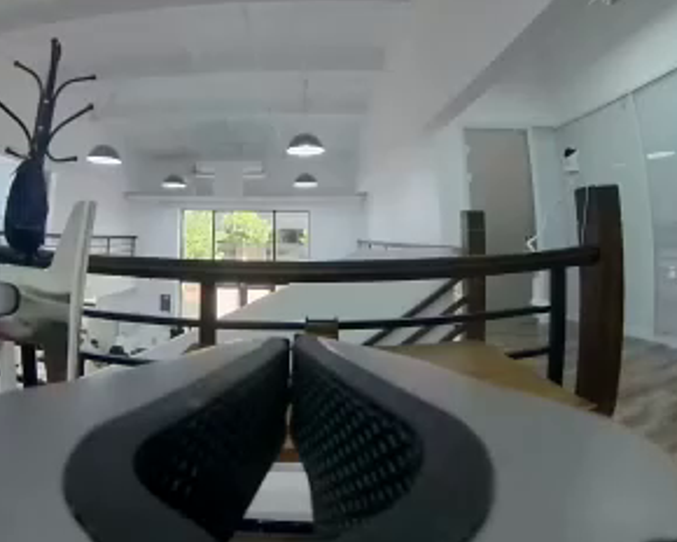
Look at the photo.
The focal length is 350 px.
Input: Tell me which of the spot at pixel 554,183 and the spot at pixel 570,3 sits nearer to the lens.
Output: The spot at pixel 570,3.
Input: Estimate how far from the lens the spot at pixel 103,22 is.
Output: 9.7 ft.
Input: How far is the spot at pixel 496,311 from where the picture was taken?
Output: 4.7 ft.
Input: Which one is more in the foreground, the spot at pixel 339,141 or the spot at pixel 370,297?
Output: The spot at pixel 370,297.
Input: For this image, determine the depth of the spot at pixel 213,153.
Output: 19.6 ft.
Input: The spot at pixel 339,141 is how far from the spot at pixel 496,311?
Output: 19.5 ft.
Input: Please determine how far apart the spot at pixel 554,183 and the spot at pixel 103,22 are.
Output: 19.5 ft.
